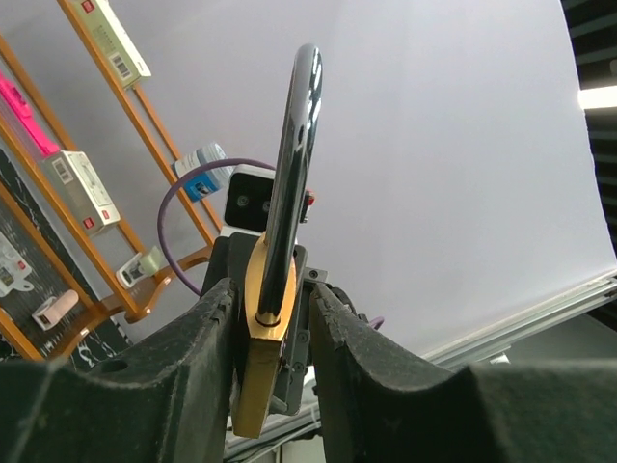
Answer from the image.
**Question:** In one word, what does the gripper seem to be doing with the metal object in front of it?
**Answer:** Grasping

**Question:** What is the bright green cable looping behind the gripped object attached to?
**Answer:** The cable looping behind the gripped object is purple, not green, and it runs to the dark device there.

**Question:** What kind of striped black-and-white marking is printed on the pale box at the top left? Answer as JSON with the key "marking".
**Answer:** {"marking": "barcode"}

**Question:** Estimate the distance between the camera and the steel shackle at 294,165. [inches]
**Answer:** 3.8

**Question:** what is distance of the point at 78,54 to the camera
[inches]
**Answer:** 28.0

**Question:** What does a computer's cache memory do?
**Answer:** Cache memory keeps frequently used data close to the processor so it can be accessed faster.

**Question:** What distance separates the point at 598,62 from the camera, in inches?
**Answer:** 102.0

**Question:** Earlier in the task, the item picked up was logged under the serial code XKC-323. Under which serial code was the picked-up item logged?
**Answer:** The picked-up item was logged under serial code XKC-323.

